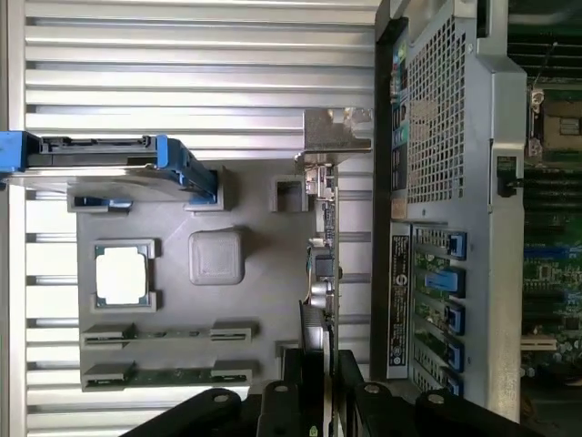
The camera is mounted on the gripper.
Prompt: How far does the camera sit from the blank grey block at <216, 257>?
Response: About 19.2 cm.

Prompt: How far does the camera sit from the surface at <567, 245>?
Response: About 32.8 cm.

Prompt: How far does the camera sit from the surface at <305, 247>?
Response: About 33.8 cm.

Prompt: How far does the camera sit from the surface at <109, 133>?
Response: About 33.4 cm.

